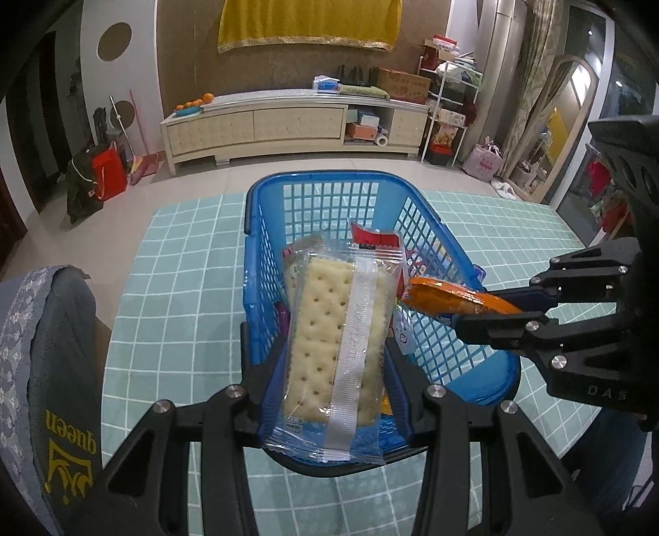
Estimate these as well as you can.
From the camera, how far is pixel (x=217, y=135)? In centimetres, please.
119.3 cm.
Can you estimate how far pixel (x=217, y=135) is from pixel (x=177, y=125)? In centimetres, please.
26.5 cm.
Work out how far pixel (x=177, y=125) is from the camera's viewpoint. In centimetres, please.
105.2 cm.
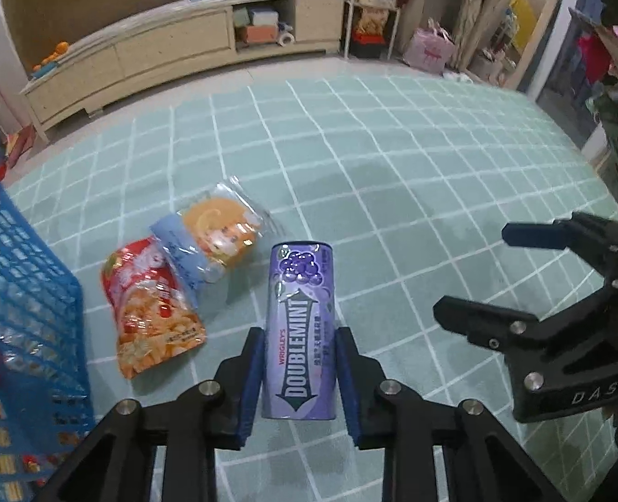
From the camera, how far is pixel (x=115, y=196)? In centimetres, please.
19.8 cm.
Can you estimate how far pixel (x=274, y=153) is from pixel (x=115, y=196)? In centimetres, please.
14.5 cm.
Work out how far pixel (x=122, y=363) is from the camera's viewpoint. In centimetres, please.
12.7 cm.
